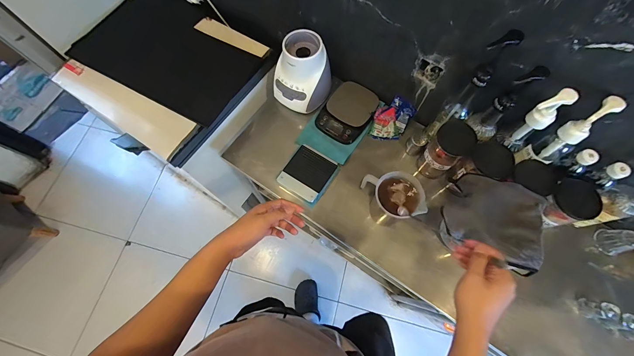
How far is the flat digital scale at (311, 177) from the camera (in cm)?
83.1
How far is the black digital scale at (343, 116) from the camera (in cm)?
87.9
